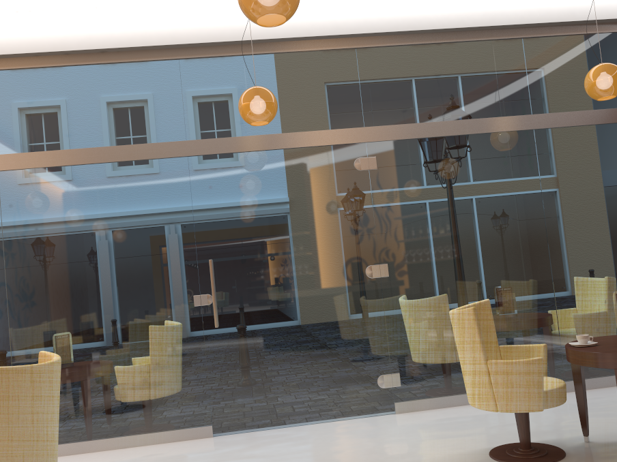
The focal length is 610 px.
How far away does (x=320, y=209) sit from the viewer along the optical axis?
5538 mm

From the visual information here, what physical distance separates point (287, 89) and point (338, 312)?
2.10m

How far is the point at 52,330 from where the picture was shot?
5.18 meters

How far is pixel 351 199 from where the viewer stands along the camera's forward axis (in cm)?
558

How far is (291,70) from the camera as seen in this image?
18.4 feet

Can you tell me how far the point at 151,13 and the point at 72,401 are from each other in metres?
3.48

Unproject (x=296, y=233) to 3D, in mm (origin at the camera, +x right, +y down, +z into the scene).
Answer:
(-108, 22, 5495)

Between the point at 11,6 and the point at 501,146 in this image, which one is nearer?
the point at 11,6

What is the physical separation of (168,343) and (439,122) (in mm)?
3206

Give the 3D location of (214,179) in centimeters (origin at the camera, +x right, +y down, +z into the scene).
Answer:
(-85, -46, 545)

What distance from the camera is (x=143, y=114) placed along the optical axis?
5.44 meters

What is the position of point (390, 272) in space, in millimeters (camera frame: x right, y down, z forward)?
(749, 379, 5558)

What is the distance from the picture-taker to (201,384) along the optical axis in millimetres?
5284

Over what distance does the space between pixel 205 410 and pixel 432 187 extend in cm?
289

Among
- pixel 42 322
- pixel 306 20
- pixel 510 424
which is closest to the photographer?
pixel 510 424

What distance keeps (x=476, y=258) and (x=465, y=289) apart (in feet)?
1.00

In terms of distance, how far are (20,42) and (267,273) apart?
2.95m

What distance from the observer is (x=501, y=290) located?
5.66 m

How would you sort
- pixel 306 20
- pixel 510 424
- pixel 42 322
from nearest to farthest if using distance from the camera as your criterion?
pixel 510 424 → pixel 42 322 → pixel 306 20

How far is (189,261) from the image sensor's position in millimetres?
5367

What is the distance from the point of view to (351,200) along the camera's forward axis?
5.58 meters

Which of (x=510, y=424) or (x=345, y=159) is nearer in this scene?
(x=510, y=424)

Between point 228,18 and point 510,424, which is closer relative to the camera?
point 510,424
